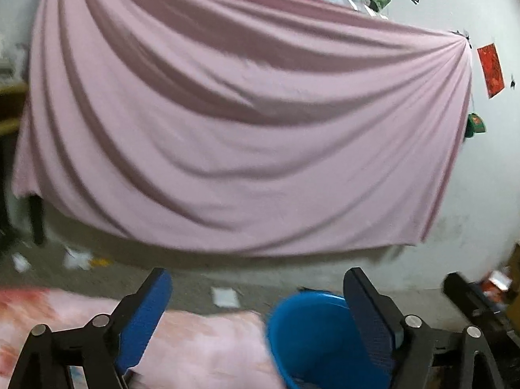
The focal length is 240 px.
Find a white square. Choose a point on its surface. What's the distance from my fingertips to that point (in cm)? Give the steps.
Where the fingertips would meet: at (254, 268), depth ≈ 13.1 cm
White square: at (225, 295), depth ≈ 97.3 cm
Ahead = object depth - fingertip depth = 97.3 - 13.1 = 84.2 cm
Right of the fingertips ≈ -12.3 cm
Down from the fingertips ≈ 35.0 cm
Straight-line distance = √(ahead² + right² + down²) = √(84.2² + (-12.3)² + 35.0²) = 92.0 cm
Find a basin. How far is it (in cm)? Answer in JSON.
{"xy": [309, 349], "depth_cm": 47.2}
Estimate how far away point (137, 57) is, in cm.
58.2
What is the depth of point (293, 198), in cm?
84.9
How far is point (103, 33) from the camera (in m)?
0.517
